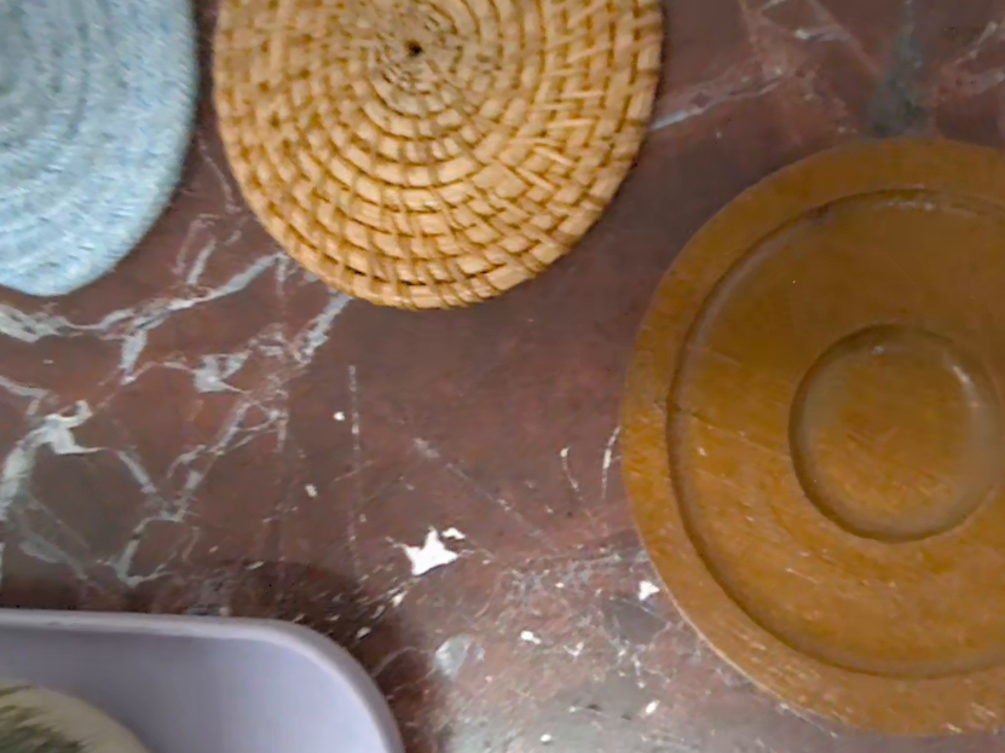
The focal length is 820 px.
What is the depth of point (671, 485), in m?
0.170
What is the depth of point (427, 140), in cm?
18.4
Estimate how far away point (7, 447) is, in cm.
21.8
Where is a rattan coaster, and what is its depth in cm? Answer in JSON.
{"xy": [440, 4], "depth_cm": 18.4}
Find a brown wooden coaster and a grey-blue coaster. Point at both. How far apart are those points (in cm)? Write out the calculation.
Brown wooden coaster: at (924, 471), depth ~ 16.3 cm
Grey-blue coaster: at (13, 39), depth ~ 20.6 cm
Offset across the image ~ 23.3 cm
Depth offset = 20.6 - 16.3 = 4.3 cm
Distance = sqrt(offset across the image**2 + depth offset**2) = sqrt(23.3**2 + 4.3**2) = 23.7 cm
